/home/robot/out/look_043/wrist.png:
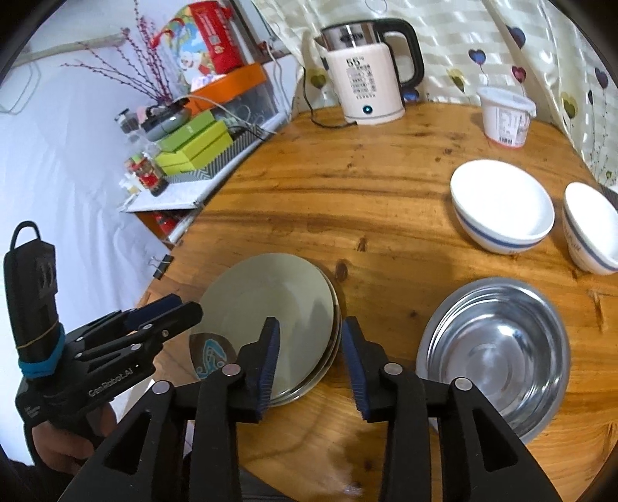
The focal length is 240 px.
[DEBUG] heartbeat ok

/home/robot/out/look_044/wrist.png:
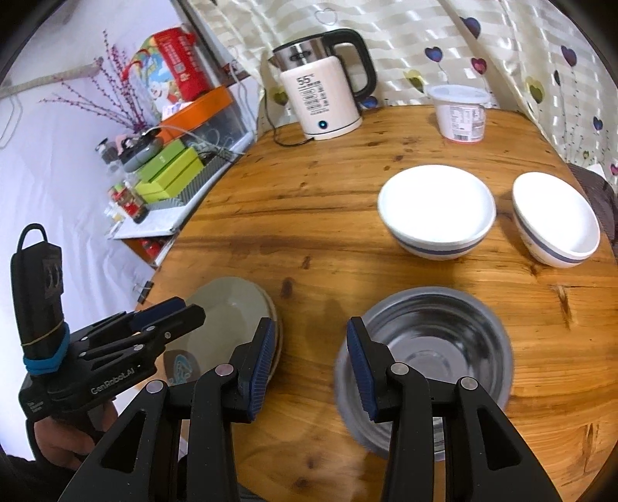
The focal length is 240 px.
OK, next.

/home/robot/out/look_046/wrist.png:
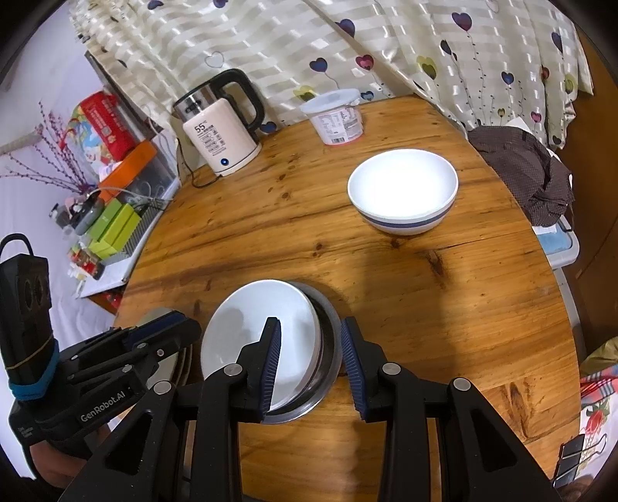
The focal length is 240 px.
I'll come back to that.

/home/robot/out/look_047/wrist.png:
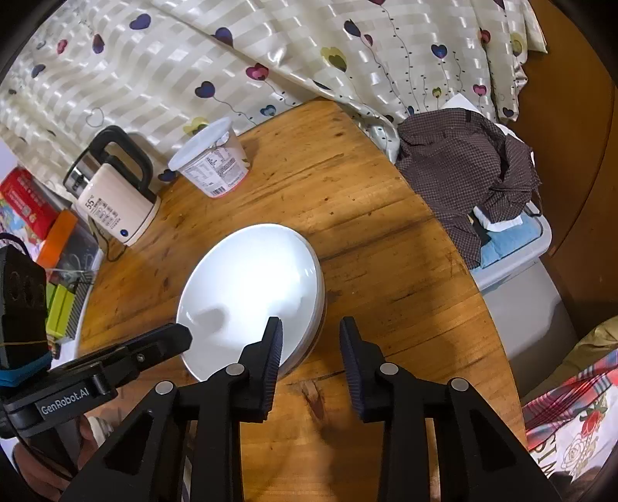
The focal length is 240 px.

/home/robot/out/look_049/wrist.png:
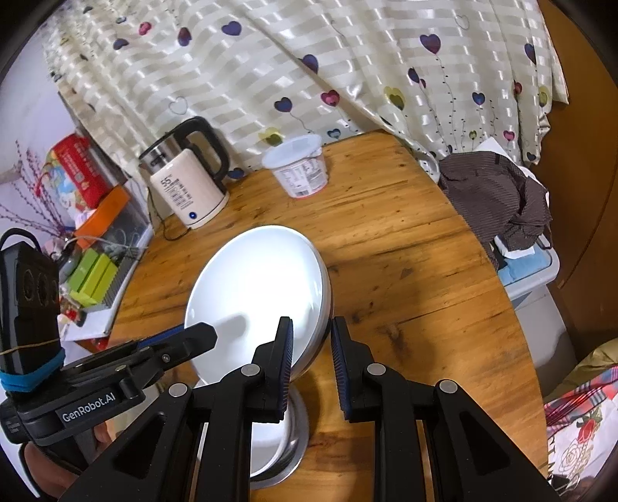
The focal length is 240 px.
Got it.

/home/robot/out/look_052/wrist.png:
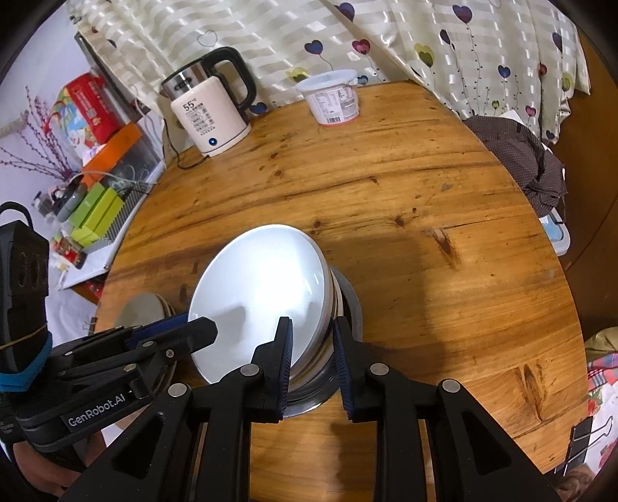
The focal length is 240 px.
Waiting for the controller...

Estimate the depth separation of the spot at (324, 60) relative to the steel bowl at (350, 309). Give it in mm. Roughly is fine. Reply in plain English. by 310 millimetres
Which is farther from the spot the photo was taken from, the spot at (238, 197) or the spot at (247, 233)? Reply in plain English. The spot at (238, 197), by depth.
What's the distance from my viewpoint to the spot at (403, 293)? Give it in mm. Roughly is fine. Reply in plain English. The camera is 190 millimetres from the spot at (403, 293).
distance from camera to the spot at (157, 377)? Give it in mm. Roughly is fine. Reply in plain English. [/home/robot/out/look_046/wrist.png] Looks like 228 millimetres.
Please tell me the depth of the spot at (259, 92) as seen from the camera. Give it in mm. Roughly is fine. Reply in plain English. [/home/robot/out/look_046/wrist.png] The camera is 494 millimetres from the spot at (259, 92).
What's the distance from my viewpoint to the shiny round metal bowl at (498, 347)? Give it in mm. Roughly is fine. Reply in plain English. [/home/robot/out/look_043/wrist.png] Somewhere near 139 millimetres.
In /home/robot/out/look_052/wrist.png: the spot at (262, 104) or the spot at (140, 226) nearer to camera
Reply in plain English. Pretty sure it's the spot at (140, 226).
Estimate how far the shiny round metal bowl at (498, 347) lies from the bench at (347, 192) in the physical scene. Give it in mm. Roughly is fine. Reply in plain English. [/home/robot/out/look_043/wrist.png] About 264 millimetres, straight-line.
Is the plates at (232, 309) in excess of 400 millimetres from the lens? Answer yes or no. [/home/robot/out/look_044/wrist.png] No
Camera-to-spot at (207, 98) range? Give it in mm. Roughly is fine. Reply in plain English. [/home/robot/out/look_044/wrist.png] Close to 562 millimetres.
